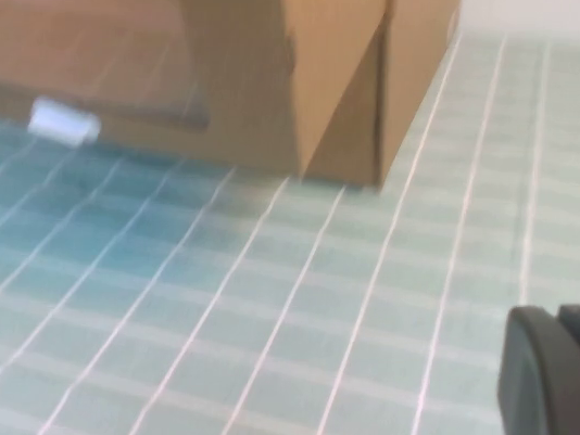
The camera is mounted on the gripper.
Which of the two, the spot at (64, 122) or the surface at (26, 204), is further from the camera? the surface at (26, 204)
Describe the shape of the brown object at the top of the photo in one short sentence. It is boxy, with flat sides and straight edges.
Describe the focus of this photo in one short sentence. The photo is soft and blurry overall.
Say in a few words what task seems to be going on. Possibly handling a cardboard box
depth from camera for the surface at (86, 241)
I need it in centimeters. 48.8 cm
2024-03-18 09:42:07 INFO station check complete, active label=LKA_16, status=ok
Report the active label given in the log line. The active label is LKA_16.
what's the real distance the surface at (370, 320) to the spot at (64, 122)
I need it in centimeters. 21.4 cm
